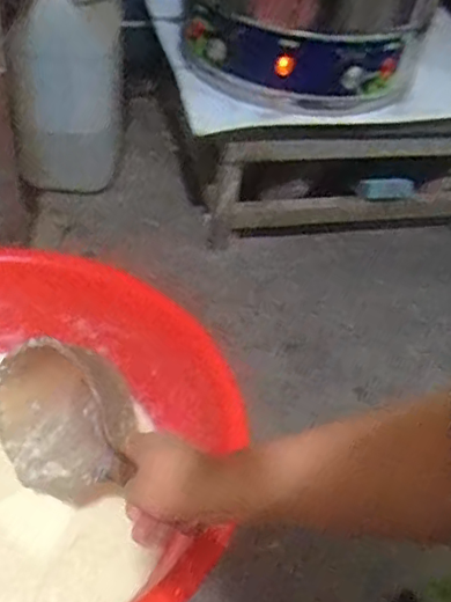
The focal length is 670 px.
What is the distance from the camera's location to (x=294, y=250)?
117.5 cm

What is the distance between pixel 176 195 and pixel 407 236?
43.3 cm

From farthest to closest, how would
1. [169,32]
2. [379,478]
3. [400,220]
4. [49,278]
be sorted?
[400,220], [169,32], [49,278], [379,478]

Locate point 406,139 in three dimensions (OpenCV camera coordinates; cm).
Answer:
(27.6, -24.3, 108.4)

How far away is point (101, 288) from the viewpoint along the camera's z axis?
818mm

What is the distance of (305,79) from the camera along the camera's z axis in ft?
3.209

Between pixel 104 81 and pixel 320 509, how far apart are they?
89.6cm

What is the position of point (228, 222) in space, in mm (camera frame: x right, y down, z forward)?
(3, -125, 1122)

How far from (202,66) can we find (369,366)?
19.63 inches

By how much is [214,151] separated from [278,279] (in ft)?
0.836

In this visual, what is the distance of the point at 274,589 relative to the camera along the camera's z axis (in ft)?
2.328

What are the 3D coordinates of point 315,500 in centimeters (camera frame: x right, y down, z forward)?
(6.1, 13.6, 44.8)

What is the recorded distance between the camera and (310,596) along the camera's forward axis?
2.313ft

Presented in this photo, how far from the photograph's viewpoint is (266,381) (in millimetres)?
910

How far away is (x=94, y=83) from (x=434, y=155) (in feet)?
1.839

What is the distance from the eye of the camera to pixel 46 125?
1.148 m

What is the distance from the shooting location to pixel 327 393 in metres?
0.979

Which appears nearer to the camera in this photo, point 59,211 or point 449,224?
point 59,211

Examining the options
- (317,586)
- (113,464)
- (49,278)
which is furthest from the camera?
(49,278)

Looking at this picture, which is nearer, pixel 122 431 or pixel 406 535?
pixel 406 535

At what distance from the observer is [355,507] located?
442mm

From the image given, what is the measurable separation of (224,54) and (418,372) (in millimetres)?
537

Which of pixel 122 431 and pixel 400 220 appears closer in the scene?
pixel 122 431
